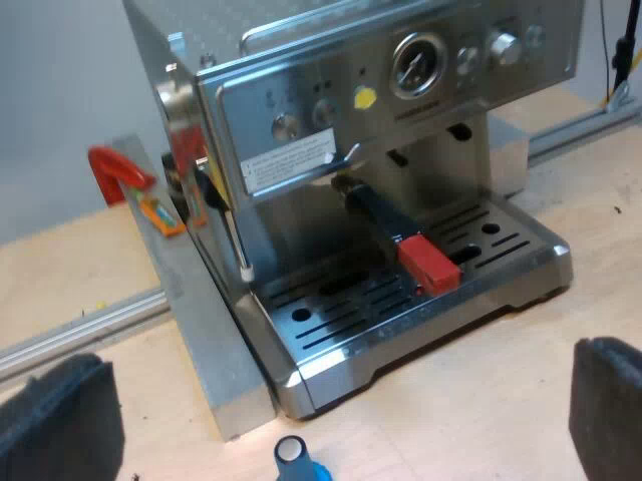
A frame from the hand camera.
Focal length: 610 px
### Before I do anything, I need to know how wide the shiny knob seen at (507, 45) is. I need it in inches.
1.0 in.

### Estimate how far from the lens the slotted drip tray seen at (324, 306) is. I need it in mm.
587 mm.

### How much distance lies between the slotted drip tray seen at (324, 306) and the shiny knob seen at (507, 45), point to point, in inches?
11.0 in.

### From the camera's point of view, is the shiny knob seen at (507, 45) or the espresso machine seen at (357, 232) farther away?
The espresso machine.

